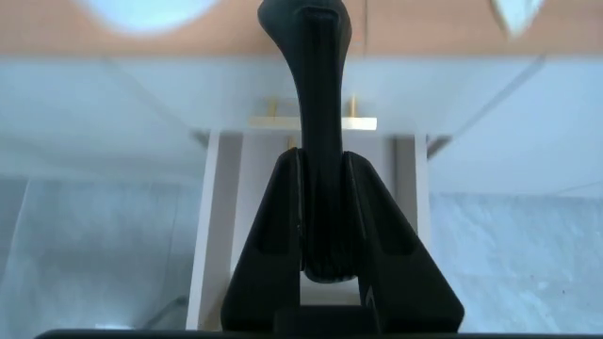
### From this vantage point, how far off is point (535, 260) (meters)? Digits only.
0.935

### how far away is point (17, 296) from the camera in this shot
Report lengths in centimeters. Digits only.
106.8

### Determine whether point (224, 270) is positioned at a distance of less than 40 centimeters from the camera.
no

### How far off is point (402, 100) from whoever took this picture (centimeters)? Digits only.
39.5

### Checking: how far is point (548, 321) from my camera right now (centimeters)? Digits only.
90.5

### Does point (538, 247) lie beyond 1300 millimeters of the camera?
no

